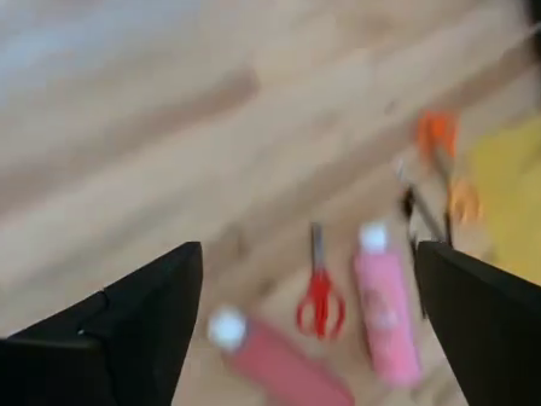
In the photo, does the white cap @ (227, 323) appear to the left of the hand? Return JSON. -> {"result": true}
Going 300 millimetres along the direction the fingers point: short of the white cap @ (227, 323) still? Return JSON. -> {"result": false}
